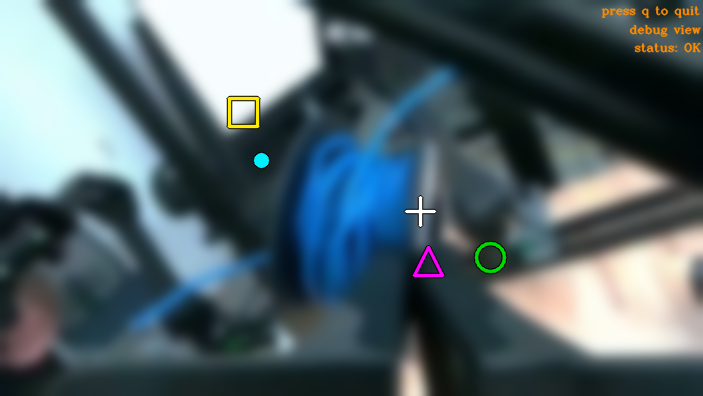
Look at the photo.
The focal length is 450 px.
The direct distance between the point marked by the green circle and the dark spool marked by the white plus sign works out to 0.61 m.
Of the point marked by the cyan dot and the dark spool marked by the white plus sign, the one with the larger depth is the point marked by the cyan dot.
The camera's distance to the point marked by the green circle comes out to 0.67 m.
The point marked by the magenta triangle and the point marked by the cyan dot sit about 2.94 m from each other.
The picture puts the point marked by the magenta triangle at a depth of 0.09 m.
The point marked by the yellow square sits 2.79 m from the camera.
